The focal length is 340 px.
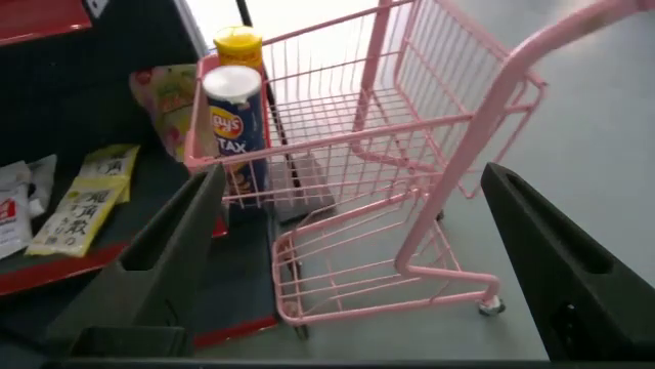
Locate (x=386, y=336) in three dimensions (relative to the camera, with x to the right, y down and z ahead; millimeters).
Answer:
(186, 457, 1017)

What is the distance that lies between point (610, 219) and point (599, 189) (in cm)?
13.8

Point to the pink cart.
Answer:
[503,115]

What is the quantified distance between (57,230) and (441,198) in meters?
0.720

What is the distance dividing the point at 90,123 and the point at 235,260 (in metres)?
0.534

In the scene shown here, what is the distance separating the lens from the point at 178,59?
2.370 ft

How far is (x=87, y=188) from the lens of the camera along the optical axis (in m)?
0.733

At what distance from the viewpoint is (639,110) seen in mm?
1516

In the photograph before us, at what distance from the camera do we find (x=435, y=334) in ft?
3.327

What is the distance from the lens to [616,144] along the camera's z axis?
1406 mm

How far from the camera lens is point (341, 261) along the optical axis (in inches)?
45.80

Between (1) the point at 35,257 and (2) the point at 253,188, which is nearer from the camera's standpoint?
(2) the point at 253,188

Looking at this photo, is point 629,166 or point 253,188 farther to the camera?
point 629,166

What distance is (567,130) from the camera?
1476 millimetres

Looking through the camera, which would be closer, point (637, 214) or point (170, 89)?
point (170, 89)

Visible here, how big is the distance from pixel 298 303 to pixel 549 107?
1.473 meters

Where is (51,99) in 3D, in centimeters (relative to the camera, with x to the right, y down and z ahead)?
(-59.3, -18.7, 72.8)

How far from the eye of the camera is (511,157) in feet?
4.630
